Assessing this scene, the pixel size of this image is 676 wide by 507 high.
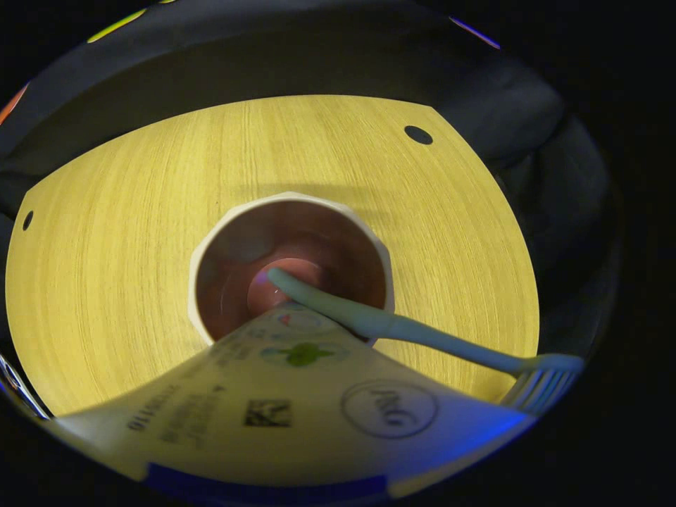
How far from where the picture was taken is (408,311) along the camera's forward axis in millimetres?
225

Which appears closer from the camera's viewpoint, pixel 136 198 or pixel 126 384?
pixel 126 384

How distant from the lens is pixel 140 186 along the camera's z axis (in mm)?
214

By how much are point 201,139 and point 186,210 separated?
14.8 centimetres

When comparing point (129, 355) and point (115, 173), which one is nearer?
point (129, 355)

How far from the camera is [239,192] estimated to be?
0.233 meters

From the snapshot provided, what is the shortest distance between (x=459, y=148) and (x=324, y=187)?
30.5cm

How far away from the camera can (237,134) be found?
0.262 metres

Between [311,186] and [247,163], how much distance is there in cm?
9.2

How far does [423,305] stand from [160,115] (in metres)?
0.573

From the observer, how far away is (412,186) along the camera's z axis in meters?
0.280

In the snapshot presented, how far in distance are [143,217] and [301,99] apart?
333 mm

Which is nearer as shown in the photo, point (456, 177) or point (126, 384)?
point (126, 384)

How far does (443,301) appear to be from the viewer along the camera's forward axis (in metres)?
0.238

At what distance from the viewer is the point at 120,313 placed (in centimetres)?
16.0

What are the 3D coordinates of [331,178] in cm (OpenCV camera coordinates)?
(-0.5, -10.3, 25.9)

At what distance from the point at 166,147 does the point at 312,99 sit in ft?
0.866

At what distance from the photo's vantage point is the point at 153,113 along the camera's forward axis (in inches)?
9.45

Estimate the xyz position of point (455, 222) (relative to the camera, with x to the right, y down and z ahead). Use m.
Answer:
(0.165, -0.048, 0.279)

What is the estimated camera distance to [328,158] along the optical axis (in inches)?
10.56

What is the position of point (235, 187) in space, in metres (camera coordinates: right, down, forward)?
(-0.117, -0.090, 0.234)
